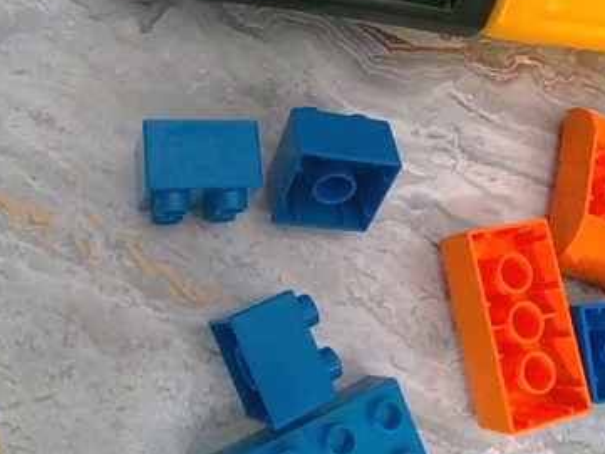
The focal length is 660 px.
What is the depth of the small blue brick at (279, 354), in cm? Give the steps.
True span ≈ 3.1 cm
Opposite edges: (258, 303), (304, 414)
Span in the image = √((304 − 258)² + (414 − 303)²) = 120 px
Depth = focal length × true span / span in the image = 660 × 3.1 / 120 = 17.1 cm
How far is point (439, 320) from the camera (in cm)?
22.4
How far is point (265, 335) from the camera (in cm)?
17.3
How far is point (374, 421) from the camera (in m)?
0.186
